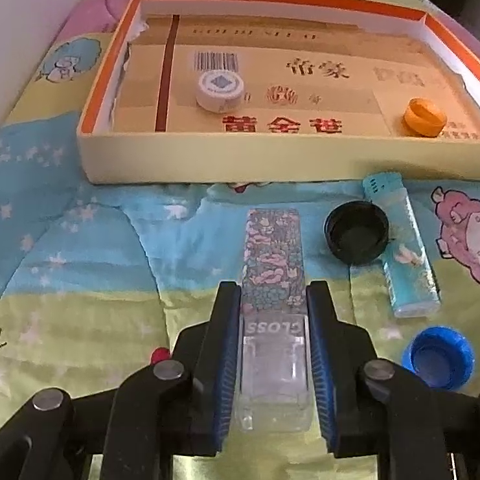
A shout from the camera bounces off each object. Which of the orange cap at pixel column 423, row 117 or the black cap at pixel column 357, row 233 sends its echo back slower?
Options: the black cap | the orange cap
the orange cap
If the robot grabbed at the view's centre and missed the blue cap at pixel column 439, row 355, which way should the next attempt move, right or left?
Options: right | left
right
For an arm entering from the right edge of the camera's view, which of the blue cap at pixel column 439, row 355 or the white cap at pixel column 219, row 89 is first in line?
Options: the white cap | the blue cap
the blue cap
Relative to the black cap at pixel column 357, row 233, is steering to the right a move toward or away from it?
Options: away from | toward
toward
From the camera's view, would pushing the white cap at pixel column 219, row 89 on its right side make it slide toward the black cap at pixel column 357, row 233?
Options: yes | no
no
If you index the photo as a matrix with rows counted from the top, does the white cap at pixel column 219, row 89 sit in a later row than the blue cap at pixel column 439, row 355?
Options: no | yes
no
